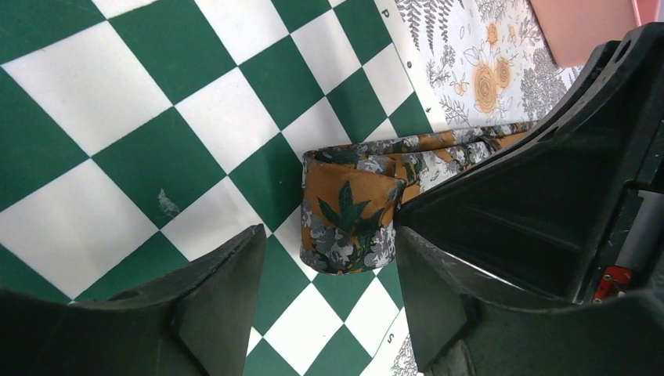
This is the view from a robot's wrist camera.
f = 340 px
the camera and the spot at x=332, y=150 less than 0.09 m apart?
No
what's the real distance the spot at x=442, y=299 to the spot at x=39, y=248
About 0.133 m
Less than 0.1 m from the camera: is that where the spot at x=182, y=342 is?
Yes
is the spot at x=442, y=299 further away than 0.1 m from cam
No
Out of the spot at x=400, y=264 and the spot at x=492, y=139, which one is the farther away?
The spot at x=492, y=139
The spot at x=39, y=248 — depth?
About 0.115 m
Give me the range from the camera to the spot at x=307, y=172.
About 0.162 m
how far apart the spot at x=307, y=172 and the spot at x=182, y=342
About 0.104 m
